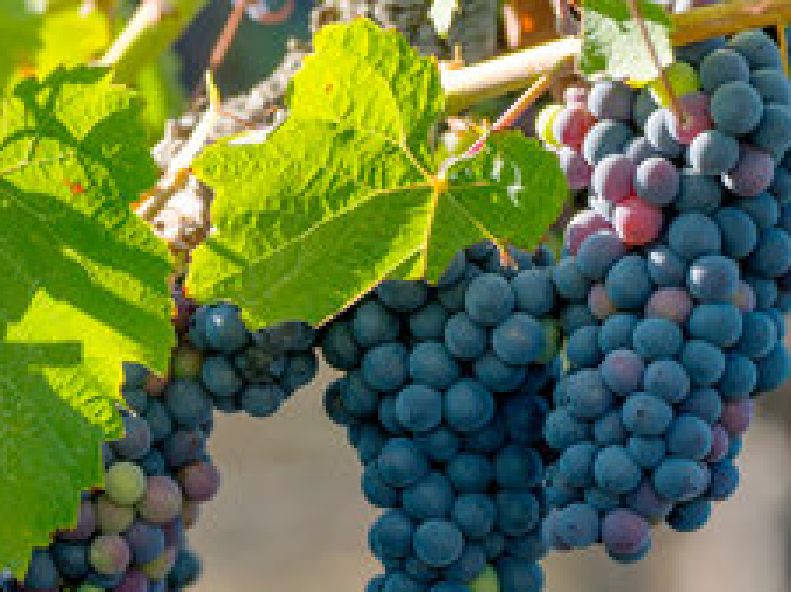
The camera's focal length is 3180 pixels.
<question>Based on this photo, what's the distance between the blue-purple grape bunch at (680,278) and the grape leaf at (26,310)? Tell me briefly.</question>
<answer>Estimated: 163 millimetres.</answer>
